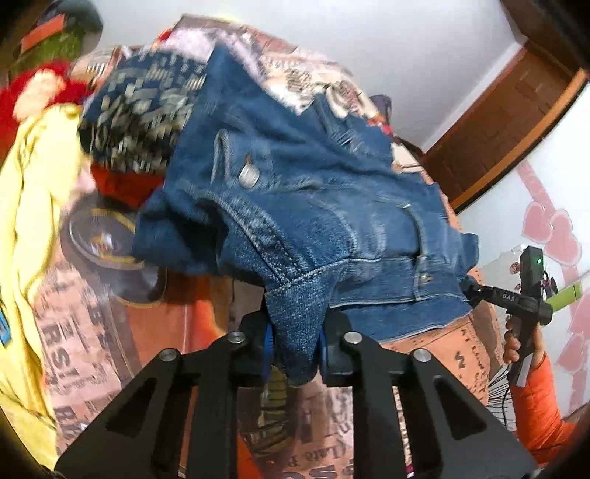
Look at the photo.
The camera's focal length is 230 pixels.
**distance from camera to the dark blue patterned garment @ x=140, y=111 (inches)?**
5.2 in

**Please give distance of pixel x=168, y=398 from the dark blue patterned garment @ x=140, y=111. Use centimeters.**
19.8 cm

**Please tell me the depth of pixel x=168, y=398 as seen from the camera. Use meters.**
0.046 m

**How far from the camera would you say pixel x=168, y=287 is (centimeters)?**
20.1 cm

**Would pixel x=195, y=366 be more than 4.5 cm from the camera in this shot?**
yes

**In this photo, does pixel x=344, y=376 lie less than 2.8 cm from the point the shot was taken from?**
no

